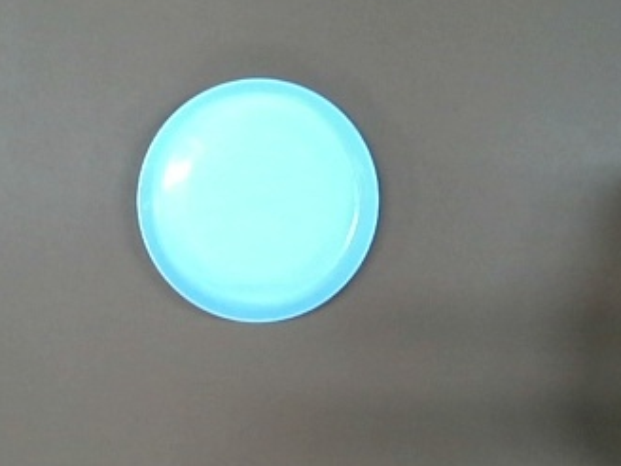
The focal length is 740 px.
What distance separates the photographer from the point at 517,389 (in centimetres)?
60.7

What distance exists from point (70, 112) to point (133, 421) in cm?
25.1

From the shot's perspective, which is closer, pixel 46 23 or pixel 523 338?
pixel 46 23

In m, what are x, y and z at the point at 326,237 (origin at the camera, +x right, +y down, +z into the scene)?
(0.012, 0.005, 0.585)

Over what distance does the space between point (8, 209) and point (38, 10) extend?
6.08 inches

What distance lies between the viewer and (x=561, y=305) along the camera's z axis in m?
0.609

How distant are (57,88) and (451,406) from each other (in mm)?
404

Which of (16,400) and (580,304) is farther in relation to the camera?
(580,304)

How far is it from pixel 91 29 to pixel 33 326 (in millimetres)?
237

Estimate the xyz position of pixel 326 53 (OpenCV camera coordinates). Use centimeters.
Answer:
(1.1, -13.7, 58.8)

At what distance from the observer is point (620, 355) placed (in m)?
0.614

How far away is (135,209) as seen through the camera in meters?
0.577

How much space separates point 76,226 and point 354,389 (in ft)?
0.850

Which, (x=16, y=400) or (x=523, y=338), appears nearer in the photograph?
(x=16, y=400)

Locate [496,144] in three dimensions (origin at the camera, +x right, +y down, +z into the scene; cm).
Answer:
(14.5, -6.8, 60.2)

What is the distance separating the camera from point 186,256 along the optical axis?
576 mm

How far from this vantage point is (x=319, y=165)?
584mm

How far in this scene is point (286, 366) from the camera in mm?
589

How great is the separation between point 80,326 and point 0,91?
19.3 centimetres

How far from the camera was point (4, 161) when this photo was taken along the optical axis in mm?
566

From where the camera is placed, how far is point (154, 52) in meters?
0.576
